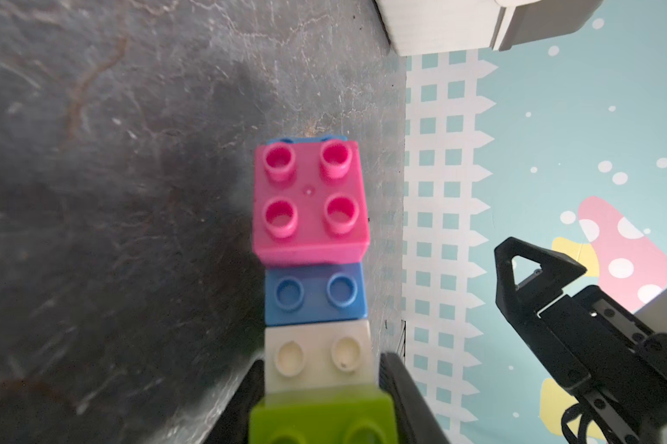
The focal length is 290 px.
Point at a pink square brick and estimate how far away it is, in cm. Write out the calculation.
Location: (311, 226)
Edge pixels: (306, 143), (312, 265)
Size in the image = √((312 - 306)² + (265 - 143)²) = 122 px
Physical size ≈ 3.6 cm
Distance from the camera = focal length · physical size / size in the image = 290 · 3.6 / 122 = 8.6 cm
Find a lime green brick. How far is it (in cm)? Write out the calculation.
Location: (319, 433)
Edge pixels: (249, 431), (396, 431)
Size in the image = 396 - 249 = 147 px
Physical size ≈ 3.3 cm
Distance from the camera = focal length · physical size / size in the image = 290 · 3.3 / 147 = 6.5 cm
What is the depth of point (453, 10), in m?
0.293
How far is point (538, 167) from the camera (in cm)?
50.9
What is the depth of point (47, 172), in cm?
6.3
